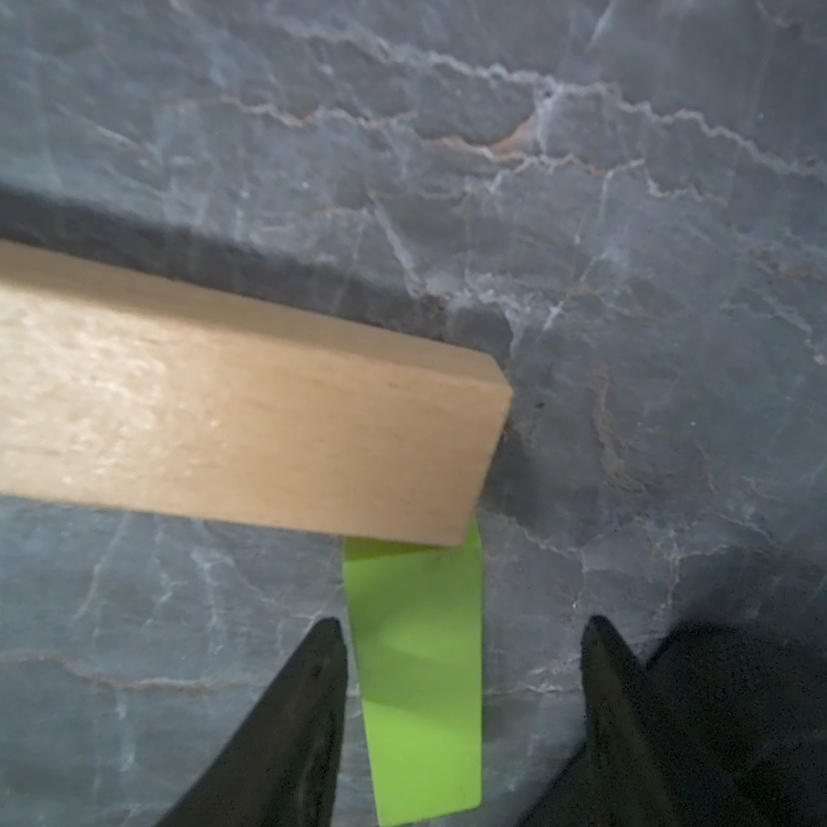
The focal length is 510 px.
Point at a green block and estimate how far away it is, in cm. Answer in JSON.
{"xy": [418, 677], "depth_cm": 10.2}
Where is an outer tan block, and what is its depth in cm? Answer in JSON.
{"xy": [127, 401], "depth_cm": 6.9}
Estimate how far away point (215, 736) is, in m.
0.117
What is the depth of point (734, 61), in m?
0.081
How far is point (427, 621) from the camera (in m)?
0.096
